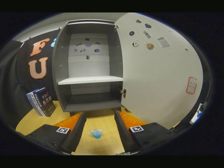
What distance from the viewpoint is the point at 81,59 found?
623 mm

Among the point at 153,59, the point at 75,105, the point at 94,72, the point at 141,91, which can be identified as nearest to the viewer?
the point at 153,59

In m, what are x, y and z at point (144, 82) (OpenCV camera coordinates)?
(0.146, -0.008, 0.320)

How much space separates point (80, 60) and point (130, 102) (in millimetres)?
569

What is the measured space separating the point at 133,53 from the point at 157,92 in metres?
0.24

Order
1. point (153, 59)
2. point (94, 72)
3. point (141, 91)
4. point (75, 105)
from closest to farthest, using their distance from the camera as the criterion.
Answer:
point (153, 59) → point (141, 91) → point (75, 105) → point (94, 72)

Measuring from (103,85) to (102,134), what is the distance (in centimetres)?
54.9

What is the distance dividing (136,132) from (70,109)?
493 mm

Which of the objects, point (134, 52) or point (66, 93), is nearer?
point (134, 52)

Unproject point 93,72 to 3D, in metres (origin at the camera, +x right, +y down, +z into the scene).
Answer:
(-0.174, -0.121, 0.695)

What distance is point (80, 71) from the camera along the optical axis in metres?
0.65

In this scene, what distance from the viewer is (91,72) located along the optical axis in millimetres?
688

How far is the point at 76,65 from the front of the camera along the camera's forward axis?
0.62 metres

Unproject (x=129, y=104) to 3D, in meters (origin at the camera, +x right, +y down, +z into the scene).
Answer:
(0.110, 0.140, 0.448)

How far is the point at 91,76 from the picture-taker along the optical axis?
25.56 inches

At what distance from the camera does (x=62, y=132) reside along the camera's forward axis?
5.3 centimetres

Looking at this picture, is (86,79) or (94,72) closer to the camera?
(86,79)

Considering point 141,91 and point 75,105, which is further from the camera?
point 75,105

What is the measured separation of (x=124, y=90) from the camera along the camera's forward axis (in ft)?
1.59

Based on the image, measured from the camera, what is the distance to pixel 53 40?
1.958ft

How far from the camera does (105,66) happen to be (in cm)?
72.6

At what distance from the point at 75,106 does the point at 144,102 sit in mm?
455

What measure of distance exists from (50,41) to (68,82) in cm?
83.1
